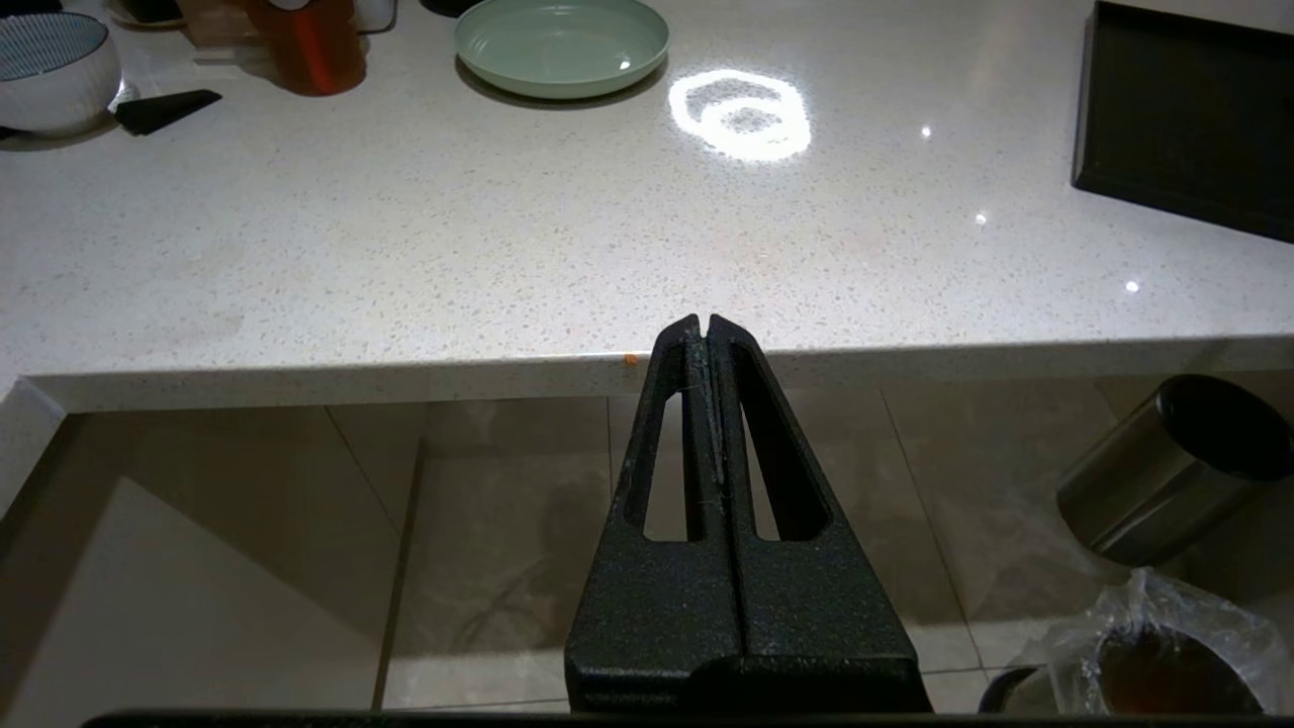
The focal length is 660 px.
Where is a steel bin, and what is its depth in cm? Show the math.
Pixel: (1174, 466)
Endpoints: (1137, 411), (1213, 526)
Size in pixels = √((1213 - 1137)² + (526 - 411)²) = 138 px
Physical size ≈ 22.2 cm
Depth = focal length · physical size / size in pixels = 660 · 22.2 / 138 = 106.2 cm
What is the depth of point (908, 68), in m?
0.643
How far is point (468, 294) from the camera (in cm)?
42.2
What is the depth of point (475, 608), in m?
1.149
